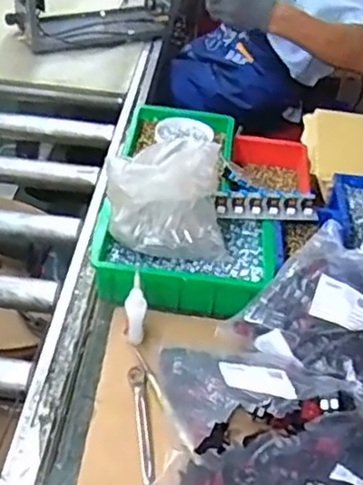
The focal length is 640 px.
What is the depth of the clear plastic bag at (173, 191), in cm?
91.1
